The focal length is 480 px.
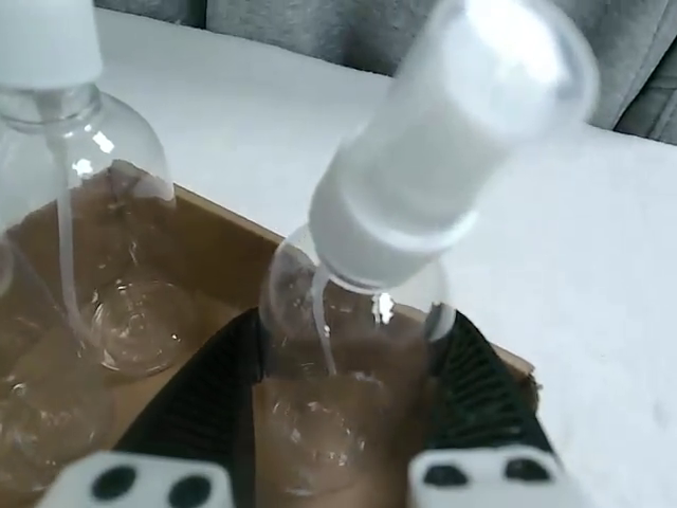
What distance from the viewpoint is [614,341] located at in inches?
7.56

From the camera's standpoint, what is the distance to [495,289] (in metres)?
0.20

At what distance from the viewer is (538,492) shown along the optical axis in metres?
0.07

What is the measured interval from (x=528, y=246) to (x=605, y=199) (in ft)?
0.19

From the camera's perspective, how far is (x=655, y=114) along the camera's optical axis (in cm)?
29.0

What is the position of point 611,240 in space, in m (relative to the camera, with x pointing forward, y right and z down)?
(0.222, 0.122, -0.006)

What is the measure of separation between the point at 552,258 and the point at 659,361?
57 mm

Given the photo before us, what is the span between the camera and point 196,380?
0.325ft

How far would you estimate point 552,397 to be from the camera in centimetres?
17.5

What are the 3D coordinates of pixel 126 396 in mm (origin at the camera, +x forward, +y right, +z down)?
(154, -71, 46)

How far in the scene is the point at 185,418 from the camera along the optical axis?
8.8 cm

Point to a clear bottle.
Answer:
(349,414)

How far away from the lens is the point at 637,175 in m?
0.25

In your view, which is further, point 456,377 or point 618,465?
point 618,465

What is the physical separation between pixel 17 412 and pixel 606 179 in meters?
0.27

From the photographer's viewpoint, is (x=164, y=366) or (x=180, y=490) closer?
(x=180, y=490)

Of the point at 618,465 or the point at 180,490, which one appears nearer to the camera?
the point at 180,490

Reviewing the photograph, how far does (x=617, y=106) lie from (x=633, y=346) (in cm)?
17.1
